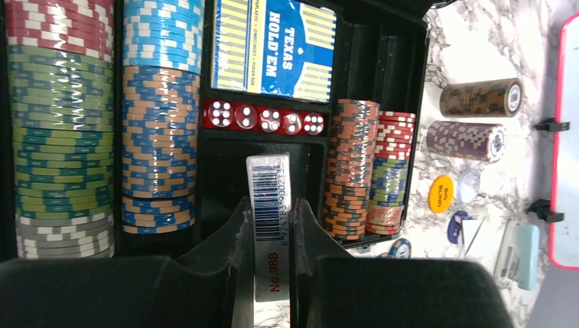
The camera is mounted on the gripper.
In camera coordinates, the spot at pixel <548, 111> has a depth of 507mm.
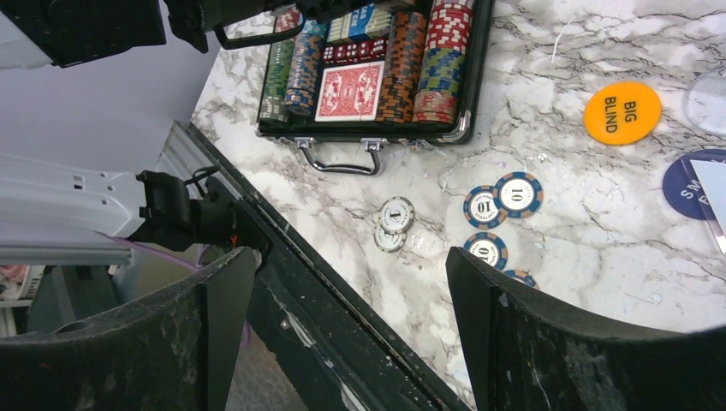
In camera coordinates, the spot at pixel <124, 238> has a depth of 426mm.
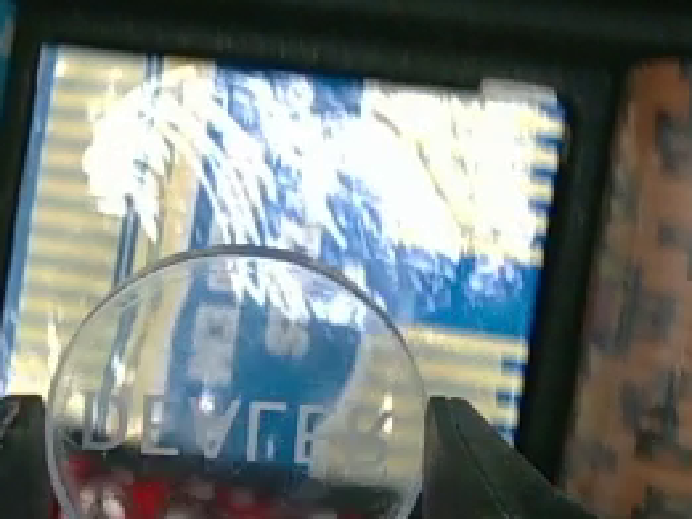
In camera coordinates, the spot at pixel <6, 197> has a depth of 202mm.
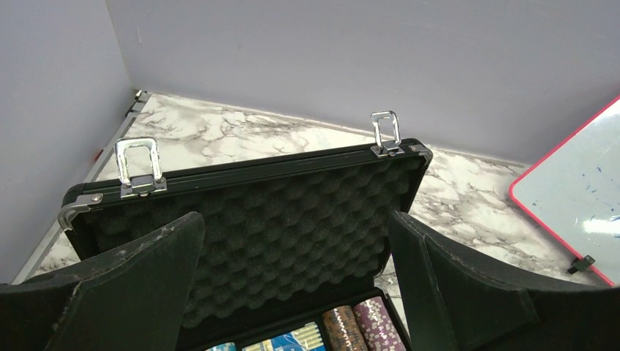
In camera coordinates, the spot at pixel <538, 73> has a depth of 540mm.
